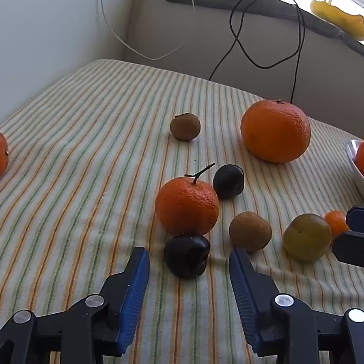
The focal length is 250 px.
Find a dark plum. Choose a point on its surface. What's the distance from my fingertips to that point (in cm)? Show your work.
Where the fingertips would meet: at (189, 254), depth ≈ 13.1 cm
Dark plum: at (186, 256), depth ≈ 12.3 cm
Forward = object depth − fingertip depth = 12.3 − 13.1 = -0.8 cm
Right of the fingertips ≈ -0.1 cm
Down from the fingertips ≈ -0.1 cm
Total distance = √(forward² + right² + down²) = √((-0.8)² + (-0.1)² + (-0.1)²) = 0.8 cm
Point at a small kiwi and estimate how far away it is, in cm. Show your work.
Pixel: (185, 127)
Edges: (169, 127), (200, 127)
Size in the image = 200 − 169 = 31 px
True size ≈ 2.8 cm
Depth = focal length × true size / size in the image = 250 × 2.8 / 31 = 22.6 cm
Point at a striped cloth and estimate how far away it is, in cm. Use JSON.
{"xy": [32, 244], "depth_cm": 11.6}
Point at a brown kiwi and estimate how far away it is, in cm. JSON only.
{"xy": [250, 231], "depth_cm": 14.3}
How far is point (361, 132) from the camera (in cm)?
57.4
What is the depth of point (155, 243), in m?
0.14
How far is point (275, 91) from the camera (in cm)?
54.1
